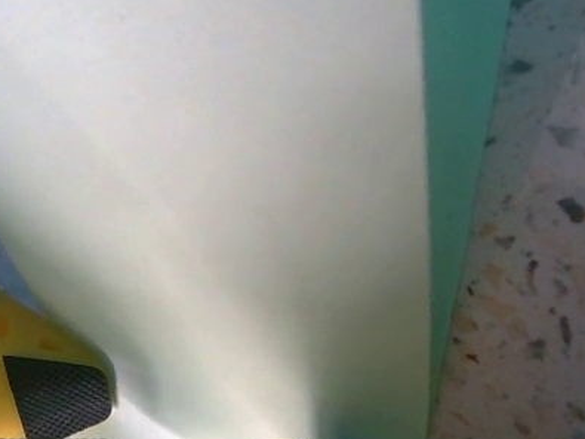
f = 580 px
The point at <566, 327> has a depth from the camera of 0.060 m.
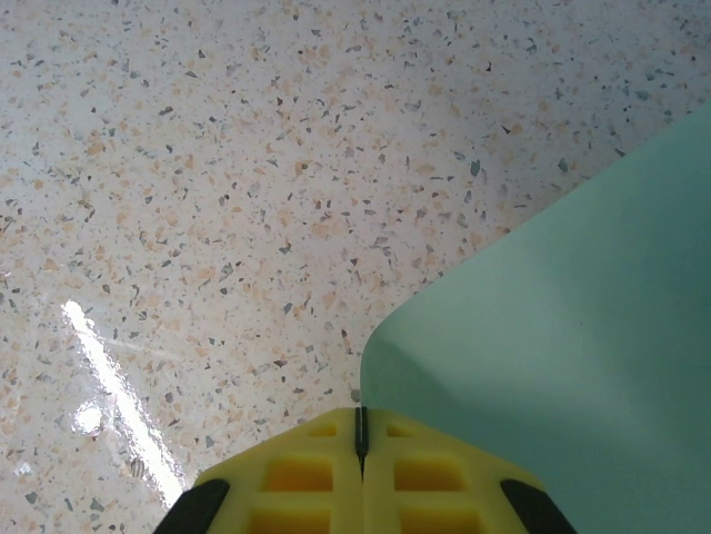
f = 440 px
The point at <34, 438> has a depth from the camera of 0.118 m.
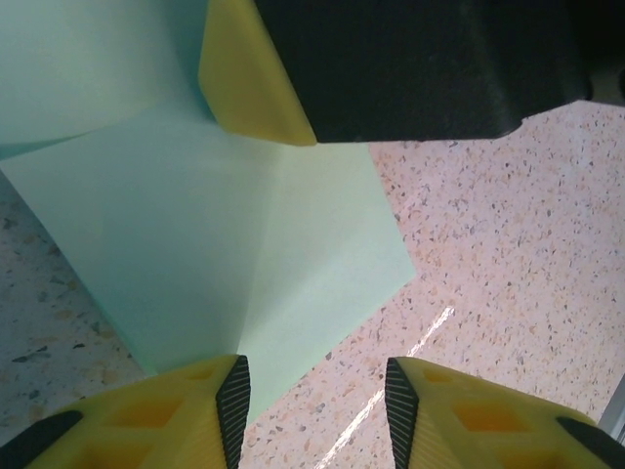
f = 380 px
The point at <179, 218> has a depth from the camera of 0.102 m.
